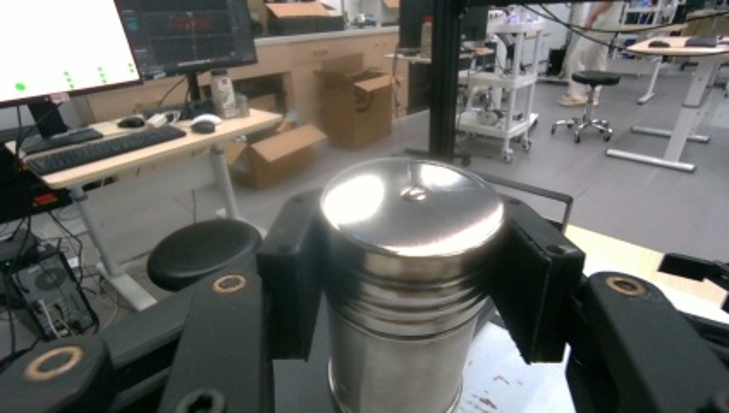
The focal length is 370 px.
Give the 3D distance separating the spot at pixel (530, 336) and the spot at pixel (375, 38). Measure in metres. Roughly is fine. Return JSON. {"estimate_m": 3.4}
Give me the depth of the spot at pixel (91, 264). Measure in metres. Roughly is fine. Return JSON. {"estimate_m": 1.7}
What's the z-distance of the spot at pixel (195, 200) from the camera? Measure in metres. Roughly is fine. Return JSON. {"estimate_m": 2.3}
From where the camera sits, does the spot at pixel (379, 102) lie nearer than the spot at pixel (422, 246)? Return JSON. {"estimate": false}
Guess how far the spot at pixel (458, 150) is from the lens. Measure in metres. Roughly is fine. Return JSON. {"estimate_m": 2.8}
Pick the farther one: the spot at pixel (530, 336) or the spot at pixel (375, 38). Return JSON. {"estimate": "spot at pixel (375, 38)"}
